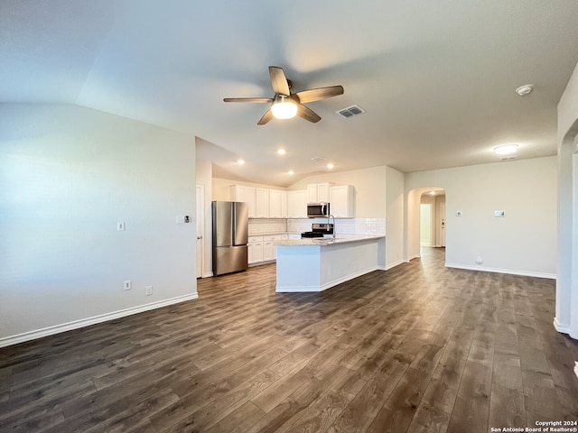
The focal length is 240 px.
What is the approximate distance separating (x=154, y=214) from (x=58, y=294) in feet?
4.70

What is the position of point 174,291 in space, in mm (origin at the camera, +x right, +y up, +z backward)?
(-1831, -1209, -3793)

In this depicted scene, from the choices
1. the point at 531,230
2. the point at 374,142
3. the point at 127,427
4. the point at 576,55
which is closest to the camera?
the point at 127,427

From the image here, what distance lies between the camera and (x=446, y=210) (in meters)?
6.48

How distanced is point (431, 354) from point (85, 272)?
411 centimetres

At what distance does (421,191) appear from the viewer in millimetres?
8266

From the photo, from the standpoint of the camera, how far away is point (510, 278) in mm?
5211

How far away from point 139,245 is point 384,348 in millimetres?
3435

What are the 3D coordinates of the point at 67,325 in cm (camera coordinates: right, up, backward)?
(-270, -132, -288)

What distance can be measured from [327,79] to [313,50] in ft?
1.47

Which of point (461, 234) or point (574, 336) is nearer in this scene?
point (574, 336)

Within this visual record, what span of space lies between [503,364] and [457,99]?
2813 mm

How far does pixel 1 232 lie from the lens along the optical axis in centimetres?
254

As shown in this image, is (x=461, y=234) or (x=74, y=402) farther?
(x=461, y=234)

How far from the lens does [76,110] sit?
2.96 meters

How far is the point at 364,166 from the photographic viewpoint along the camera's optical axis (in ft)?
20.4

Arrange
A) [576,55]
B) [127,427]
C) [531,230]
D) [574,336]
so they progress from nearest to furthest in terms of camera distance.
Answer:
1. [127,427]
2. [576,55]
3. [574,336]
4. [531,230]

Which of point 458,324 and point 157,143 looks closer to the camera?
point 458,324

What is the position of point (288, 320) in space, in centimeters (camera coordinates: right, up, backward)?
(-1, -138, -312)

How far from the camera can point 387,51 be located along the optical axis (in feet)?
6.70

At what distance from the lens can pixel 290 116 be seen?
251cm

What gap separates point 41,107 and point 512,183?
8.62m

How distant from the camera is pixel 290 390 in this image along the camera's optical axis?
1844mm
